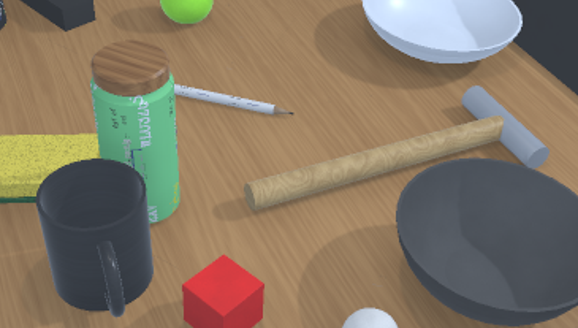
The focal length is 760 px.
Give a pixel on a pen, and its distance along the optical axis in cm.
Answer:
[228,100], 78.2 cm

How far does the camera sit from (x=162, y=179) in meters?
0.623

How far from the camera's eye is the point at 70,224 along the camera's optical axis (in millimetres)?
607

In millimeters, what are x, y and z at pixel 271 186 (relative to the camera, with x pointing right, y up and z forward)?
(-15, -19, 663)

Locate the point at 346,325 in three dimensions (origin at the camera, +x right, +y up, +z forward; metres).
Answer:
(0.041, -0.116, 0.544)

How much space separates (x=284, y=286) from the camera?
61.0cm

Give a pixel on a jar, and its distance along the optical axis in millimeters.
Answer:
(138,118), 574 millimeters

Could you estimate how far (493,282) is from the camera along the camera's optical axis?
0.619 meters

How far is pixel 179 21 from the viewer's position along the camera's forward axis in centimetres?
88.7

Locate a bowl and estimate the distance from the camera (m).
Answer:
[441,16], 0.946 m

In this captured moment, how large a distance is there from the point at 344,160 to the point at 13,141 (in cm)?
29.5

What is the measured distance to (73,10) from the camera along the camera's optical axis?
0.870 m

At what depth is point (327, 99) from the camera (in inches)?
31.81

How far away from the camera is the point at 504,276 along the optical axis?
0.625 metres
